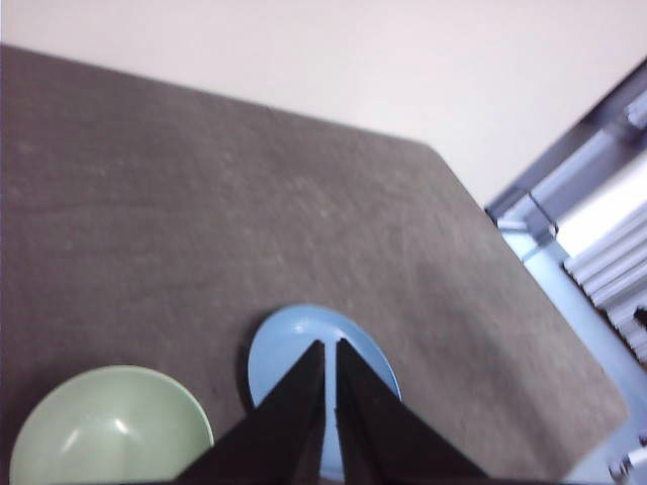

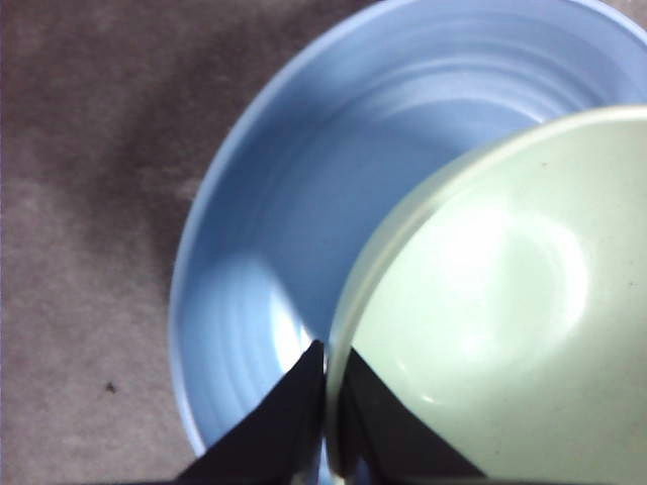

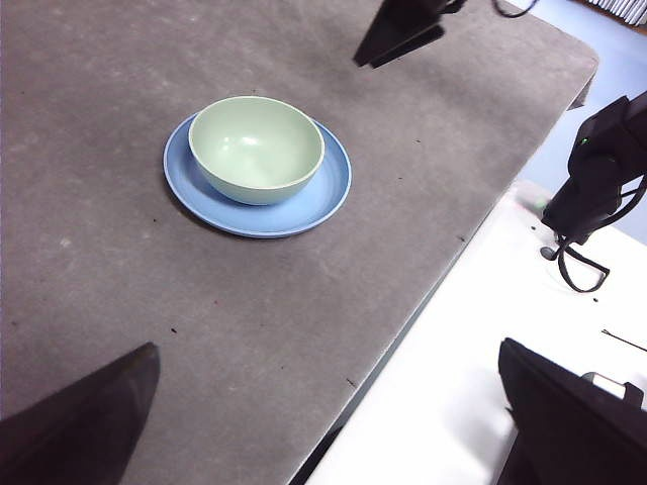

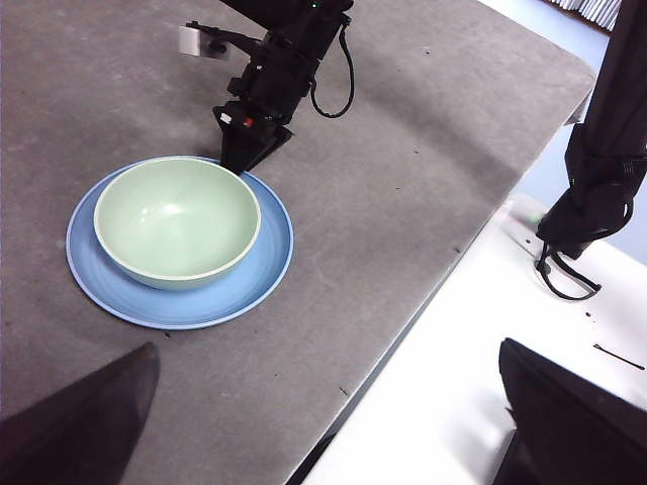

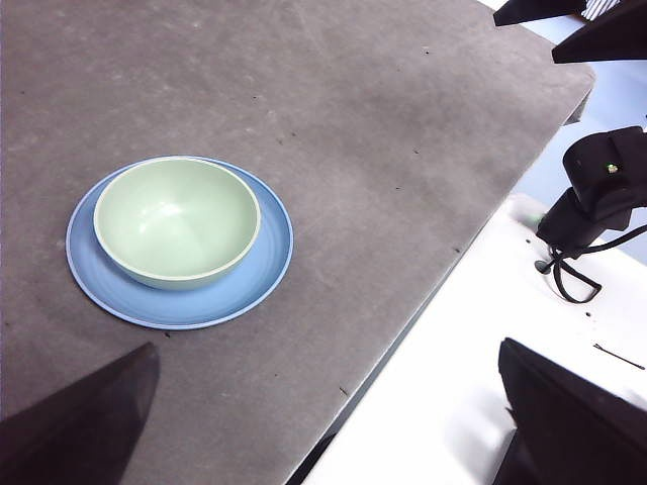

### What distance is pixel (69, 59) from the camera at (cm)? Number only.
57.6

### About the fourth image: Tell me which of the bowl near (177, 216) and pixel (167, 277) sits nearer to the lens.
pixel (167, 277)

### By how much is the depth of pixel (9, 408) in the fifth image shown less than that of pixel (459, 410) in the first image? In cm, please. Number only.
30.0

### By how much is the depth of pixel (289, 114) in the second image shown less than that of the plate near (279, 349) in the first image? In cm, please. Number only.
39.8

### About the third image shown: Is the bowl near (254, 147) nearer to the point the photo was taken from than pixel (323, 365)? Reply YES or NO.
NO

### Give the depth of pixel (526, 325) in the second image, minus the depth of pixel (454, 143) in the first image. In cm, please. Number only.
-111.9

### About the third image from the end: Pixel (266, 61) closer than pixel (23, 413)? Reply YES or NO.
NO

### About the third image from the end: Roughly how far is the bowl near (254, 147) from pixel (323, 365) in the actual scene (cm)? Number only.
26.2

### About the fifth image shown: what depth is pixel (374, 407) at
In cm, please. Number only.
39.5

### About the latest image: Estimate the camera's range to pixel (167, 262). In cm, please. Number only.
43.5

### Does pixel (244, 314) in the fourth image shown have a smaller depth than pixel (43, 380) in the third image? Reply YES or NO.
NO

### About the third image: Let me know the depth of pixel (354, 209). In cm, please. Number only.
51.8

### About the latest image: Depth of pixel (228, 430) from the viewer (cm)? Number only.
35.9

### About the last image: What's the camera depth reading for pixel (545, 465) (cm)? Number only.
10.0

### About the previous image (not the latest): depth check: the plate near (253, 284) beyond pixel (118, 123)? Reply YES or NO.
NO

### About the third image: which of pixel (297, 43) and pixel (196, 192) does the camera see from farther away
pixel (297, 43)

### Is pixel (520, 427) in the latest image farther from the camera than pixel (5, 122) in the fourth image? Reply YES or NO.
NO

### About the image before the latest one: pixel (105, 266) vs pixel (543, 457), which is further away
pixel (105, 266)

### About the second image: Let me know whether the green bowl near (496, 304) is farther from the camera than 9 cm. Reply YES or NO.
YES

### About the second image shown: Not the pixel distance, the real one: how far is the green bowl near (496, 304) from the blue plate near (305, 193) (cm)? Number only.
8.4

